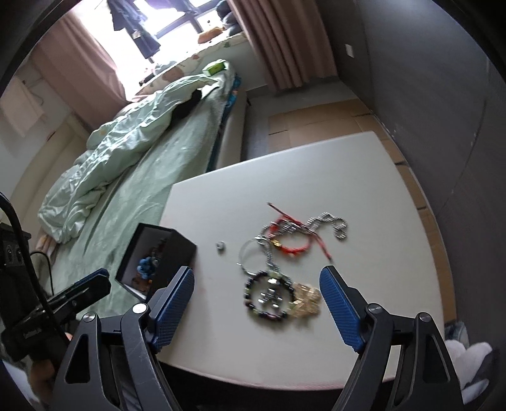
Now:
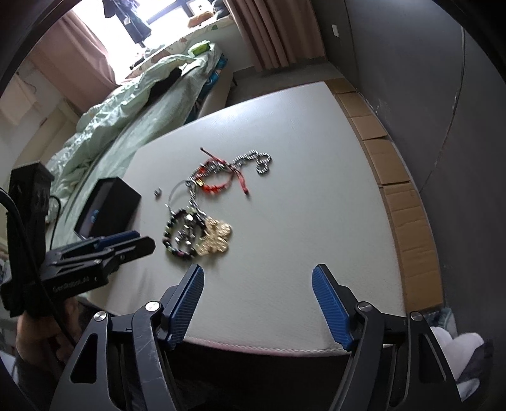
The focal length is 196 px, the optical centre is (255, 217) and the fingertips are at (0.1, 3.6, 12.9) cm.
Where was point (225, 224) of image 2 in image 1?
[313, 289]
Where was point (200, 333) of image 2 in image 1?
[300, 380]
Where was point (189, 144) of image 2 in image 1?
[243, 190]
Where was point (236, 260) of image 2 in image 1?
[329, 320]
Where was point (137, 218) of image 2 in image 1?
[198, 272]
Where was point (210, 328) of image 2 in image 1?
[310, 376]
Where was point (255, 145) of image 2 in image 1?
[323, 204]
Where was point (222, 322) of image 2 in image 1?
[321, 370]
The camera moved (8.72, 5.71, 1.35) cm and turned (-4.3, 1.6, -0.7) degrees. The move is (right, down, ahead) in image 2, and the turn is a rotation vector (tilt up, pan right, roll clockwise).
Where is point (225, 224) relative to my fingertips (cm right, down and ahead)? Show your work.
Same point in image 1: (313, 289)
Lens distortion: too large to triangulate
Depth by eye: about 19.0 cm
Right of the camera = (x - centre x) * depth / focal length = (225 - 255) * 19.0 / 196 = -2.9 cm
Down from the camera = (y - centre y) * depth / focal length = (224 - 217) * 19.0 / 196 = 0.7 cm
Offset = (right, down, depth) - fingertips = (-2.9, 0.7, 19.0) - (0.1, 3.6, 12.9) = (-3.0, -2.9, 6.1) cm
If I closed now, would that point be between the fingertips? no
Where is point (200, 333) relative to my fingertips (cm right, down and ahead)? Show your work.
Same point in image 1: (300, 380)
Lens distortion: too large to triangulate
Depth by eye: about 14.2 cm
Right of the camera: about -4.7 cm
Down from the camera: about 9.9 cm
Offset = (right, down, depth) - fingertips = (-4.7, 9.9, 14.2) - (0.1, 3.6, 12.9) = (-4.8, 6.3, 1.3) cm
If I closed now, would that point be between the fingertips? no
